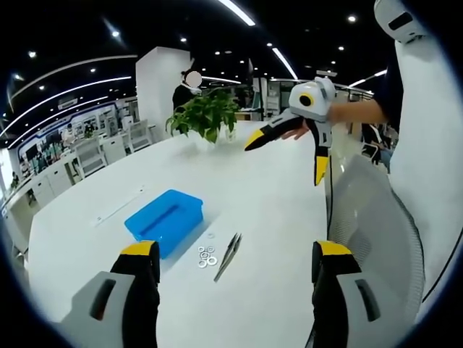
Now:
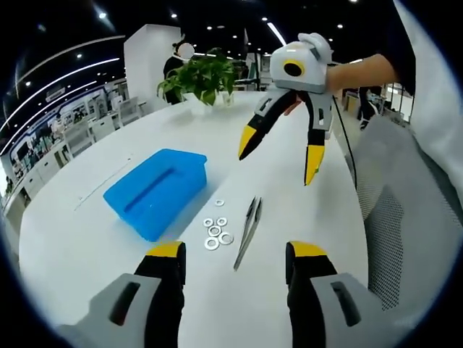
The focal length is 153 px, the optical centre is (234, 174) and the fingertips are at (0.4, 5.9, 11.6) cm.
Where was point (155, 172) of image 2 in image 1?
[164, 207]
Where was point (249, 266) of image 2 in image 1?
[224, 281]
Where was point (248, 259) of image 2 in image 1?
[226, 276]
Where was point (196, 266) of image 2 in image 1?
[188, 281]
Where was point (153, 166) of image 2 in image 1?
[162, 202]
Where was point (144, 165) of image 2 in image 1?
[156, 202]
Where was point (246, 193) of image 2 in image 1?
[232, 229]
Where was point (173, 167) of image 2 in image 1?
[178, 204]
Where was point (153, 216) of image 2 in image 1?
[163, 243]
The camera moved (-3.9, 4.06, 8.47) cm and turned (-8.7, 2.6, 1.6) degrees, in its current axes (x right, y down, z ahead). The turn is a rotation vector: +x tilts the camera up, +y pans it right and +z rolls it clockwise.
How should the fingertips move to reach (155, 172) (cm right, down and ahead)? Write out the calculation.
Same point in image 1: (164, 207)
Lens distortion: too large to triangulate
Depth by eye ≈ 28.7 cm
Right of the camera ≈ -16.5 cm
Down from the camera ≈ -0.4 cm
From the fingertips = (right, down, depth) − fingertips = (-16.5, -0.4, 28.7) − (0.4, 5.9, 11.6) = (-16.9, -6.3, 17.1) cm
Is that point where the fingertips would close? no
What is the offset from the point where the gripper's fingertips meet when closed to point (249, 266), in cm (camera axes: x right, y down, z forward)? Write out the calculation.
Same point in image 1: (224, 281)
Lens distortion: too large to triangulate
Depth by eye ≈ 15.4 cm
Right of the camera ≈ 1.7 cm
Down from the camera ≈ 10.6 cm
From the fingertips = (right, down, depth) − fingertips = (1.7, 10.6, 15.4) − (0.4, 5.9, 11.6) = (1.3, 4.7, 3.8) cm
Is that point where the fingertips would close? no
